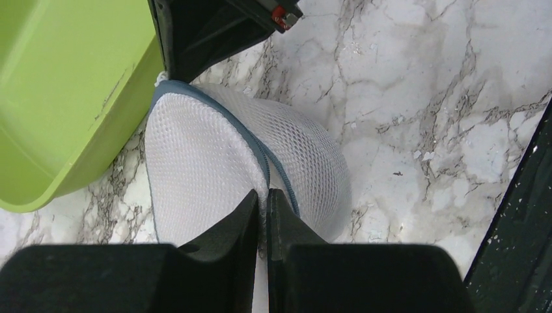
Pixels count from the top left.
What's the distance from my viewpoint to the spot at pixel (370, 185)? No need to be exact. 0.29 m
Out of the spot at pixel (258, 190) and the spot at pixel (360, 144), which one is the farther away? the spot at pixel (360, 144)
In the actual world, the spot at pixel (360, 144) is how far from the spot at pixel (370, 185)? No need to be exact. 0.04 m
